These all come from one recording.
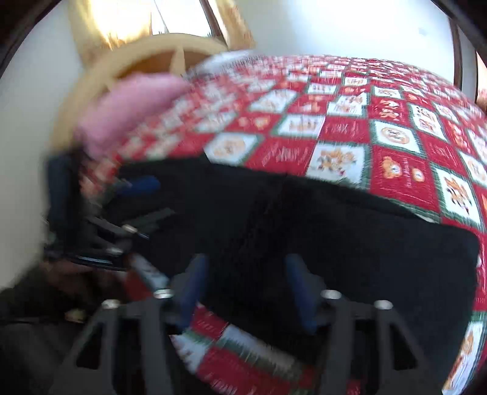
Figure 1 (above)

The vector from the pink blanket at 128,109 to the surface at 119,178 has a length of 0.464m.
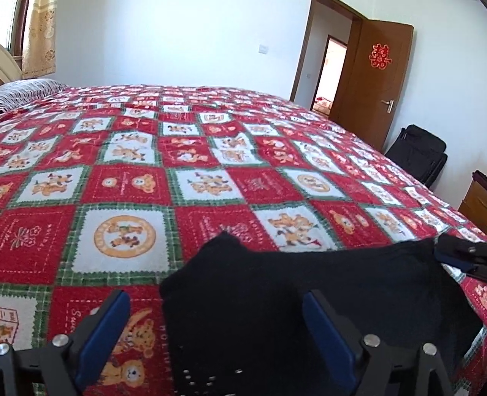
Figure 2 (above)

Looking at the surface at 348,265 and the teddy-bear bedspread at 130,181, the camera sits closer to the surface at 348,265.
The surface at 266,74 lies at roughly 2.247m from the camera.
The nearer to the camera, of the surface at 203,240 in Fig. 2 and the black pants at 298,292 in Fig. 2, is the black pants at 298,292 in Fig. 2.
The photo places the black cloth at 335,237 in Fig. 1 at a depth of 0.138m.
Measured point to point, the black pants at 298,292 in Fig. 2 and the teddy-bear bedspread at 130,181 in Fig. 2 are 0.210m apart.
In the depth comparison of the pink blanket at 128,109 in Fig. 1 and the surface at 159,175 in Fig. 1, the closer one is the surface at 159,175 in Fig. 1.
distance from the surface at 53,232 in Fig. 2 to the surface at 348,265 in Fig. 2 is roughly 0.250m
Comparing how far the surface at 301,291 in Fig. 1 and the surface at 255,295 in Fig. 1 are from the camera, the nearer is the surface at 301,291 in Fig. 1.
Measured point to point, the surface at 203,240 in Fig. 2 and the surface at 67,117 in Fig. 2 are 0.511m apart.
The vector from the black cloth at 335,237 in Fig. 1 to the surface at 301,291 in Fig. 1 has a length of 0.074m.
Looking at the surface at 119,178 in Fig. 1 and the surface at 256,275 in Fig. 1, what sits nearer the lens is the surface at 256,275 in Fig. 1.
